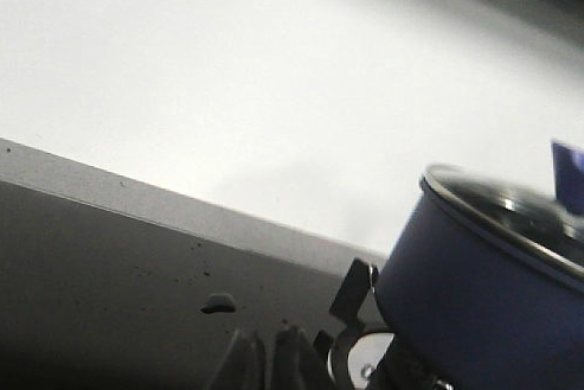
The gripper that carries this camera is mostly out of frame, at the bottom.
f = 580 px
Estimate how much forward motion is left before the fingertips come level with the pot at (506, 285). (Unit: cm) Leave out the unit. 15.3
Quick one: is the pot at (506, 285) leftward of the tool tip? no
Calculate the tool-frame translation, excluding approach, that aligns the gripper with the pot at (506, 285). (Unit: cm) 11.6 right; 6.4 down
